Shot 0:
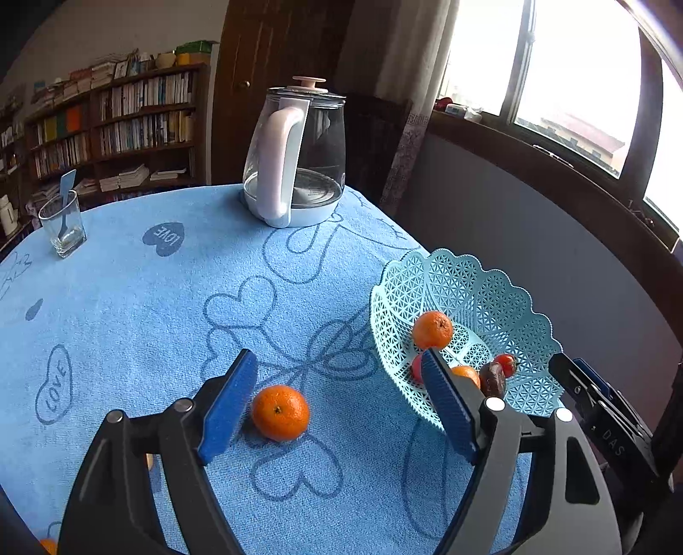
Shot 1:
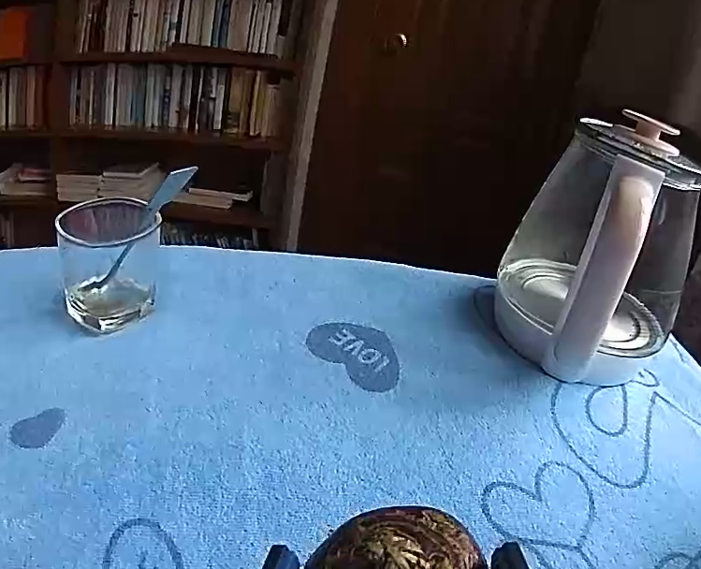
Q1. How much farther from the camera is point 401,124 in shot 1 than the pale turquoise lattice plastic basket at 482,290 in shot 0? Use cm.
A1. 163.3 cm

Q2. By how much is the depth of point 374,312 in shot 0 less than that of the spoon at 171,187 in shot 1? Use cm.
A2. 13.3 cm

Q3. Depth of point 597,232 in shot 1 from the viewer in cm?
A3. around 33.2 cm

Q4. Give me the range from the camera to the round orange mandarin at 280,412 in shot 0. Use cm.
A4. around 14.5 cm

